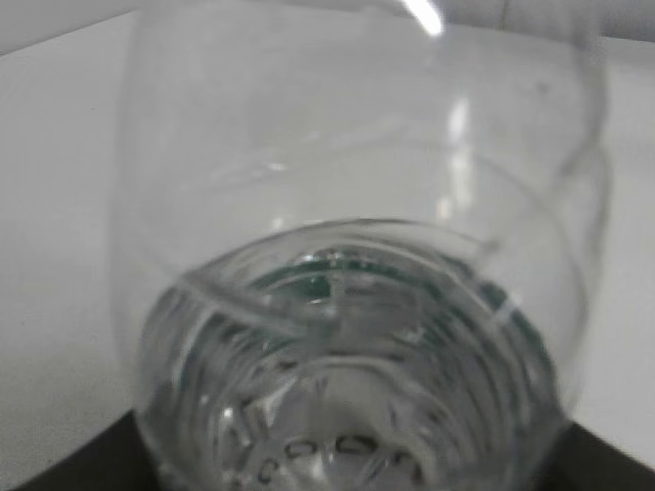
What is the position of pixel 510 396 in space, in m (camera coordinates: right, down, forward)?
(0.032, 0.030, 0.090)

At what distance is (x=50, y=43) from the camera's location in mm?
424

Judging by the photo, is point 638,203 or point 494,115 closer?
point 638,203

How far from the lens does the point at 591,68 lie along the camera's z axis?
0.40 m

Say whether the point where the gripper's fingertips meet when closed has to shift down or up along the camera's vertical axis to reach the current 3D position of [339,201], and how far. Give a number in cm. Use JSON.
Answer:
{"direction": "up", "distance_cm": 5.0}

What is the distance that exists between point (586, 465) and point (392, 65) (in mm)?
373

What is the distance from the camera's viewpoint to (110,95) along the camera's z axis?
34.6 centimetres

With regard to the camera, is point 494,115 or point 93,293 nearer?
point 93,293

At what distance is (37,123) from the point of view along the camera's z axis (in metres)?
0.31

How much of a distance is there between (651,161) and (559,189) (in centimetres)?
6.5

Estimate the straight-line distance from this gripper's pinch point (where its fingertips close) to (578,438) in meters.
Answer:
0.06

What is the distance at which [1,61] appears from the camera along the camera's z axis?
391mm

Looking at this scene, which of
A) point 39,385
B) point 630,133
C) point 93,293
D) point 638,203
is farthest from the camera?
point 630,133

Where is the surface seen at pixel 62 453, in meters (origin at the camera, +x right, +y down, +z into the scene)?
(-0.077, 0.065, 0.147)

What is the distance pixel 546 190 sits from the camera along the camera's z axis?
267mm

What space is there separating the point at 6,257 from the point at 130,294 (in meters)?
0.06

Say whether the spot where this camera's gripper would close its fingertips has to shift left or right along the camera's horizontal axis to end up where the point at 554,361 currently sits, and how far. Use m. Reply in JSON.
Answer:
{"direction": "right", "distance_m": 0.077}

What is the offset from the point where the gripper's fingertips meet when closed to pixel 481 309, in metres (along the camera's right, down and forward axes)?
(0.058, -0.004, 0.078)

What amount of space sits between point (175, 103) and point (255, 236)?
0.503 ft

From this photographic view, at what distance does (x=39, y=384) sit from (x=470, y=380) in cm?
14.0

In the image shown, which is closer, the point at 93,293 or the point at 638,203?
the point at 93,293

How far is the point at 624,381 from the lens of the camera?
17.0cm

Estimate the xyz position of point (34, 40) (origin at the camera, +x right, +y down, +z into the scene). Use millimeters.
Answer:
(-249, -160, 432)

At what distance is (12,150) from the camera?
0.28 m

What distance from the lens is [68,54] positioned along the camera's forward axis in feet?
1.33

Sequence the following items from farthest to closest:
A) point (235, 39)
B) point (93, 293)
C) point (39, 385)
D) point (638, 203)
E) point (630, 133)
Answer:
point (235, 39), point (630, 133), point (638, 203), point (93, 293), point (39, 385)

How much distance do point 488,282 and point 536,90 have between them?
22.0 centimetres
